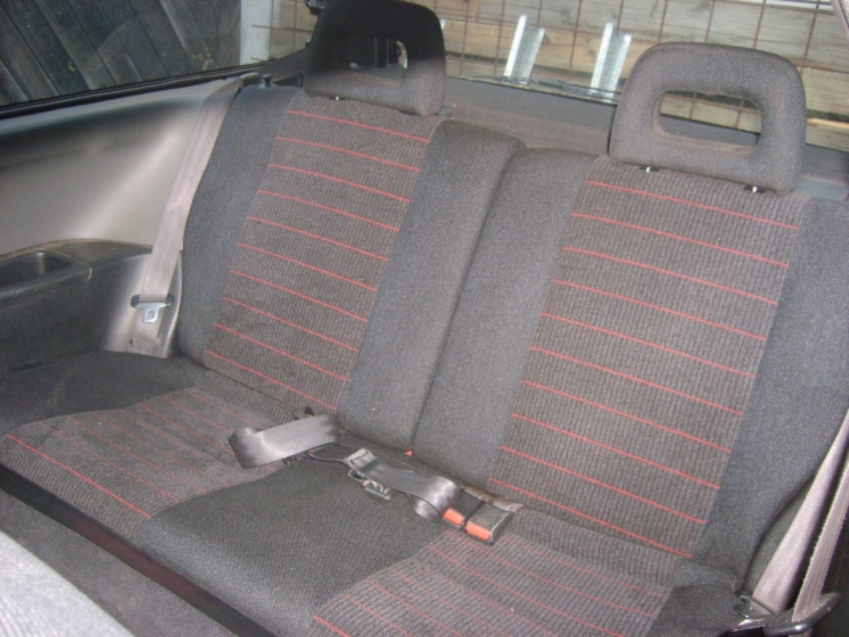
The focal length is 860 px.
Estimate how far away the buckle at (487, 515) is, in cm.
123.2
